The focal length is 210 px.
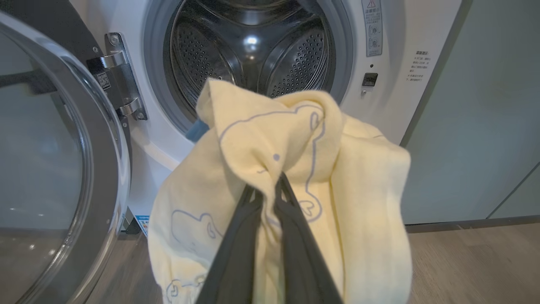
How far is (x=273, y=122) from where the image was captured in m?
0.09

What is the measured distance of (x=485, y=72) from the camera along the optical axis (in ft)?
1.05

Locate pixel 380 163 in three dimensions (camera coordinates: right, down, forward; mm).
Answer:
(47, 7, 86)

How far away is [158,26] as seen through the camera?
28.1 cm

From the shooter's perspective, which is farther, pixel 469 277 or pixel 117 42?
pixel 469 277

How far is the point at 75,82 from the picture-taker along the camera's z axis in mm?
171

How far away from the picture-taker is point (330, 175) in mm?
97

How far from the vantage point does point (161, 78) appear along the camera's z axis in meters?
0.32

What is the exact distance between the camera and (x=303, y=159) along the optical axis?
0.302ft

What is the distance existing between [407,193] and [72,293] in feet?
1.98

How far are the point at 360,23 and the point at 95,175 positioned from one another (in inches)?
16.01

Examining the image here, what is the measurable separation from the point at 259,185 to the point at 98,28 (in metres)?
0.35

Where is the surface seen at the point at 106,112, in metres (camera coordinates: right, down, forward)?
(-0.156, -0.034, 0.192)

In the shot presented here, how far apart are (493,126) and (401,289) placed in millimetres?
511

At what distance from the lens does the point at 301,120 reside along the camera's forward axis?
0.09 meters

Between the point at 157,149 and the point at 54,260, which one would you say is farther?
the point at 157,149

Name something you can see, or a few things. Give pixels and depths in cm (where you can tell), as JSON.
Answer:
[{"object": "held garment", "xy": [295, 177], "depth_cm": 9.3}, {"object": "steel drum", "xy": [253, 46]}]

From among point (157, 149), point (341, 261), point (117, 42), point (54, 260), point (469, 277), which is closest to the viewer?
point (341, 261)
